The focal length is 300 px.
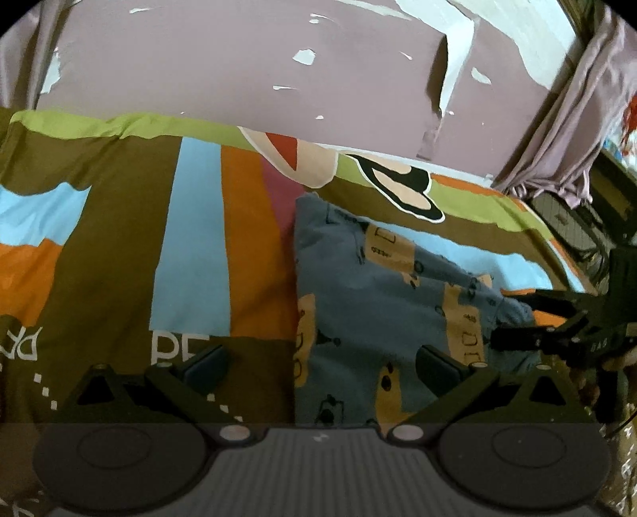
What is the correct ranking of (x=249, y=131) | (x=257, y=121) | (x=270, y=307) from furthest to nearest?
(x=257, y=121)
(x=249, y=131)
(x=270, y=307)

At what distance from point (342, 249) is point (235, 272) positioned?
2.75 inches

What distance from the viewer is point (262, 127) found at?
360 mm

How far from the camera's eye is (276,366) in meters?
0.15

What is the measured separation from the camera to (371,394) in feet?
0.48

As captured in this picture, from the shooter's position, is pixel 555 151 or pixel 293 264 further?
pixel 555 151

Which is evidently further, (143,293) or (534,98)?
(534,98)

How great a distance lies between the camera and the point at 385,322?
6.69 inches

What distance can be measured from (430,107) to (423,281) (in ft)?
1.26

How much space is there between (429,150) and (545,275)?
0.31 metres

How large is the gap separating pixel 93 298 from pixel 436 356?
17.7cm

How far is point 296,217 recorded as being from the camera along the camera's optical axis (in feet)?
0.72

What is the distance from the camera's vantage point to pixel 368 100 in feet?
1.26

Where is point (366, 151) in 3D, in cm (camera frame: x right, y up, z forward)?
(7.0, 19.8, 45.5)

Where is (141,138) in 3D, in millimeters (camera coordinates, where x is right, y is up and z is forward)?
(-170, 127, 221)

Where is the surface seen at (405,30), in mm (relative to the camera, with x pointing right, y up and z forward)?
(117, 346, 305)

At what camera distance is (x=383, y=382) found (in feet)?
0.50

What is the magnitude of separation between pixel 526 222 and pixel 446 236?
0.25 m

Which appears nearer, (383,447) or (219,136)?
(383,447)

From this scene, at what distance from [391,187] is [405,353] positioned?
24.7cm

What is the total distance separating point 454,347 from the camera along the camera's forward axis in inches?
7.28

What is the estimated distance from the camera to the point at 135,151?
210 millimetres

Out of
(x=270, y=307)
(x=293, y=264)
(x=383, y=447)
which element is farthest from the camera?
(x=293, y=264)
